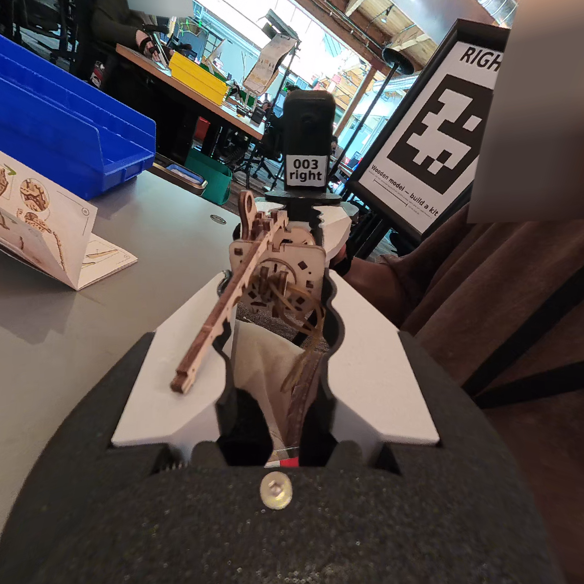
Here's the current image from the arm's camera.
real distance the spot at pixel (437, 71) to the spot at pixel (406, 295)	42.2 centimeters
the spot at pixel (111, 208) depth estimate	39.8 centimeters
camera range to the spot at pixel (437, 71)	51.3 centimeters
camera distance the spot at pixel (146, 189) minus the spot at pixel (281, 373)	17.6 centimeters
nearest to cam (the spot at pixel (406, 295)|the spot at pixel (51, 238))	The spot at pixel (51, 238)
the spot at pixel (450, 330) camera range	27.4 centimeters
